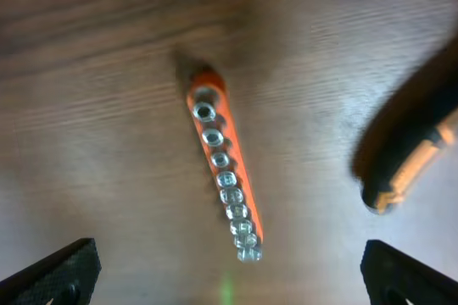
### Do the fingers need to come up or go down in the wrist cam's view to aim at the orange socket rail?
Up

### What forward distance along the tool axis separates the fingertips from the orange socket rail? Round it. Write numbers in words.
Four centimetres

